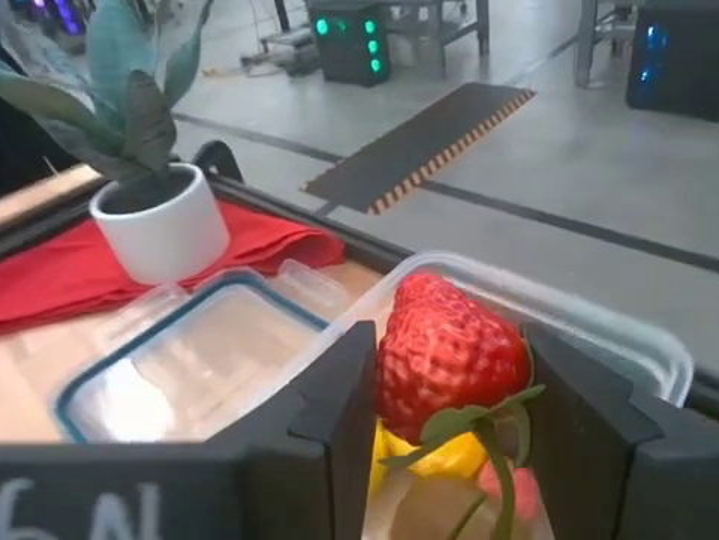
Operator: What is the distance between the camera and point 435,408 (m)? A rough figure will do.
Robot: ~0.09 m
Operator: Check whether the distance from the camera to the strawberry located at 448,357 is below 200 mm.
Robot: yes
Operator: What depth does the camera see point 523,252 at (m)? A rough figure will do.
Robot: ~1.69 m
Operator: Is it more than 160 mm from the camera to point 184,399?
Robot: yes
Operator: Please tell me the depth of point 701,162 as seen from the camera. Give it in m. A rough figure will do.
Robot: ~1.92 m
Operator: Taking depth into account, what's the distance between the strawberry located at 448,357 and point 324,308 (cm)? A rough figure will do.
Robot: ~30 cm
